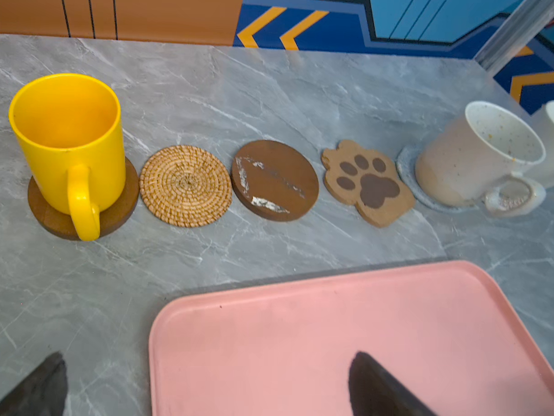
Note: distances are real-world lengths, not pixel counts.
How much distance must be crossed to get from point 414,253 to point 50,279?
1.293ft

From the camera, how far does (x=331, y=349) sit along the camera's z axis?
30.4 centimetres

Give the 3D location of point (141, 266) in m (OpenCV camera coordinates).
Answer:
(-0.132, 0.053, 0.276)

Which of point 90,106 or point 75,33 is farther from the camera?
point 75,33

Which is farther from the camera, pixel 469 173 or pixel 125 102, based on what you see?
pixel 469 173

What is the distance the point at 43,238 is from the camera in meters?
0.252

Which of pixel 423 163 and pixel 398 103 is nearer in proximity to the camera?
pixel 423 163

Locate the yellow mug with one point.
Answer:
(66, 142)

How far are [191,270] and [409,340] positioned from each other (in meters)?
0.224

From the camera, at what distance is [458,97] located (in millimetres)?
648

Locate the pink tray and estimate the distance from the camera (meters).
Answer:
(302, 355), 0.291 meters

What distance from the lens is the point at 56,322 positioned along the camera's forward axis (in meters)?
0.225

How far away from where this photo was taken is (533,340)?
40.1 cm

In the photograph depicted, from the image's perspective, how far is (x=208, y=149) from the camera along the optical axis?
0.379 metres

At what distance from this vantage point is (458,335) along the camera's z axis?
364mm

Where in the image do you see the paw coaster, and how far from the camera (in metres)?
(368, 182), 0.435 metres

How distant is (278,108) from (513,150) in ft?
0.941

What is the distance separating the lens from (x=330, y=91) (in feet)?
1.740

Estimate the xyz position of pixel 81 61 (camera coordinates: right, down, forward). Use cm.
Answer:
(-27.7, -19.5, 37.9)

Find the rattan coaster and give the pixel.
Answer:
(184, 185)

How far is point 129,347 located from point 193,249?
4.06 inches
